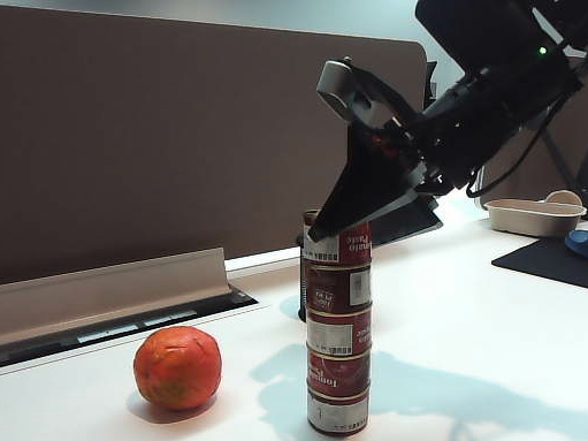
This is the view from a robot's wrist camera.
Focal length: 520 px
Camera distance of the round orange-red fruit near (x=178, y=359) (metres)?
0.428
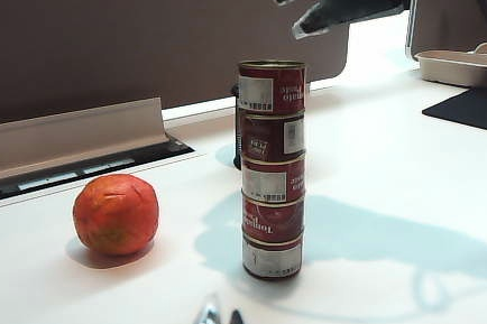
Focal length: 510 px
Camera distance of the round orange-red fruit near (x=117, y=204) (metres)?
0.428
